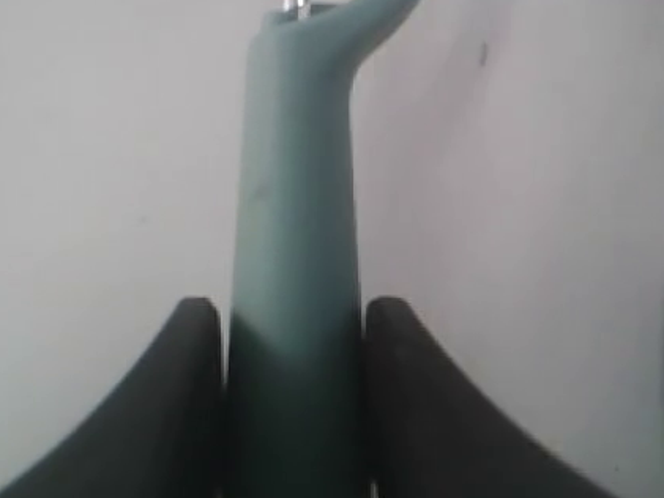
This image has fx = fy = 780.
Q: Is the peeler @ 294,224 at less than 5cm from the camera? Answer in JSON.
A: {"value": false}
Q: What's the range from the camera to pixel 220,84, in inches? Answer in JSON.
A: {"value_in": 7.0}
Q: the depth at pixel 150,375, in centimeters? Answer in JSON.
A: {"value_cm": 9.3}
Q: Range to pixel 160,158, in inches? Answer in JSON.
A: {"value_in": 6.9}
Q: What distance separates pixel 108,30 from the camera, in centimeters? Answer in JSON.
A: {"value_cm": 17.8}
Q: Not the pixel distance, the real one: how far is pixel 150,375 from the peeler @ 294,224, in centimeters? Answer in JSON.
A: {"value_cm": 3.7}
